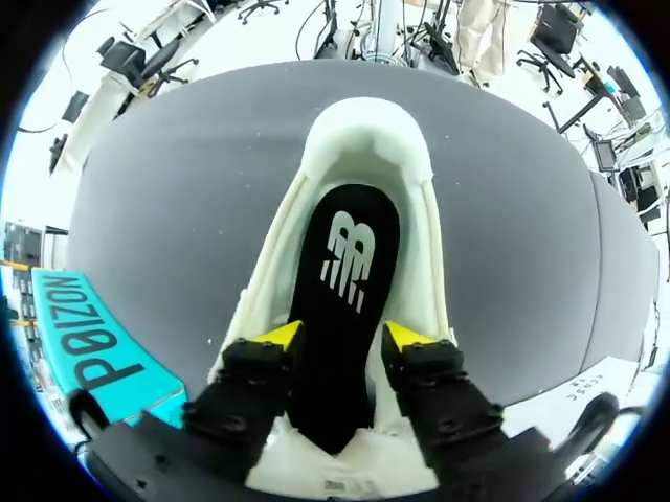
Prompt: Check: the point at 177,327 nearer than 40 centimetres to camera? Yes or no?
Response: yes

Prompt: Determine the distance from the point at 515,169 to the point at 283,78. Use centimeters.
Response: approx. 29.4 centimetres

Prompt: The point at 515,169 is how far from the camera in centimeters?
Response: approx. 17.5 centimetres

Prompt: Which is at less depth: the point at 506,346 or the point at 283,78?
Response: the point at 506,346

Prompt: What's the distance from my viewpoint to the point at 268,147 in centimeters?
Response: approx. 19.5 centimetres

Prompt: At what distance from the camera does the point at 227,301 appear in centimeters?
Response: approx. 17.9 centimetres

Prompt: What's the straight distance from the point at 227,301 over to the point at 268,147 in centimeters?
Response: approx. 15.3 centimetres

